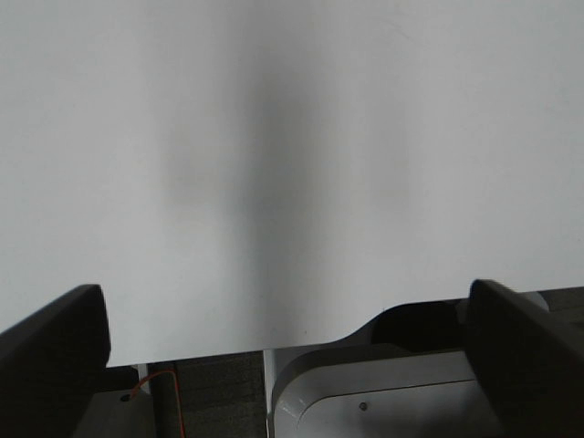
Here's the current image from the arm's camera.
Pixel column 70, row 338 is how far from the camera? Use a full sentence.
Measured from the camera, pixel column 70, row 338 is 4 inches away.
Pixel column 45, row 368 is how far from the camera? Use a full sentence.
Measured from the camera, pixel column 45, row 368 is 4 inches away.
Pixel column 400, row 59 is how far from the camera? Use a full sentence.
Measured from the camera, pixel column 400, row 59 is 12 inches away.
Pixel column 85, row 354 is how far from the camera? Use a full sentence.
Measured from the camera, pixel column 85, row 354 is 4 inches away.
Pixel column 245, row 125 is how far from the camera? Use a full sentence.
Measured from the camera, pixel column 245, row 125 is 12 inches away.
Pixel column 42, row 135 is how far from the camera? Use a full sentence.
Measured from the camera, pixel column 42, row 135 is 11 inches away.
